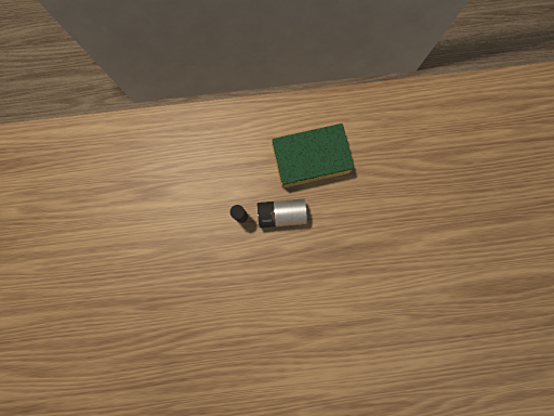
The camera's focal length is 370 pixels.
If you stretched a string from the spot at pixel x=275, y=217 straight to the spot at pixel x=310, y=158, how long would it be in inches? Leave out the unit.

3

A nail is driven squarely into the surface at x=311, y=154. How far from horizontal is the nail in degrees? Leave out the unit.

90

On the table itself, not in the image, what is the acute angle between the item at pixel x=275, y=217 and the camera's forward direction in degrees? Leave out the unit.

87

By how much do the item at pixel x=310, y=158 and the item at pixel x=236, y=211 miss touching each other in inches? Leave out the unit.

2

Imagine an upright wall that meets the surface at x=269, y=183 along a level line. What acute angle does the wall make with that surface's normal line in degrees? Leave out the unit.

0

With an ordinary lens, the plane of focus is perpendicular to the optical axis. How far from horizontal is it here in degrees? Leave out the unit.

7

